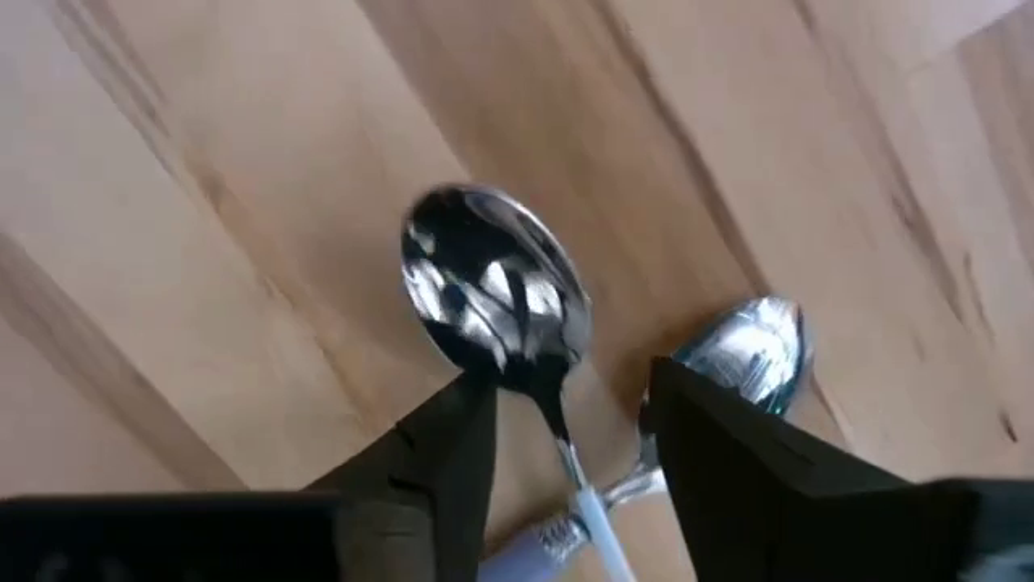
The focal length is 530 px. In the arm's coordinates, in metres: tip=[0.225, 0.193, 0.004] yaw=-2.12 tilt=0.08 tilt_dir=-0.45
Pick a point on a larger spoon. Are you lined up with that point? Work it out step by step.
Larger spoon: at (491, 316)
Going straight down, the gripper lands at: (577, 380)
Offset right in the picture ≈ -0.017 m
Offset up in the picture ≈ 0.015 m
Picture right, in the arm's axes = (cos(yaw), sin(yaw)) = (cos(-2.12), sin(-2.12)) = (-0.522, -0.853)
Picture up, in the arm's axes = (-sin(yaw), cos(yaw)) = (0.853, -0.522)
Move = offset right × picture right + offset up × picture up = -0.017 × (-0.522, -0.853) + 0.015 × (0.853, -0.522) = (0.022, 0.007) m
New position = tip + move = (0.225, 0.193) + (0.022, 0.007) = (0.247, 0.200) m
Distance to move = √(0.022² + 0.007²) = 0.023 m
Lined up (within 0.02 m)? 0.023 ≥ 0.02, so no
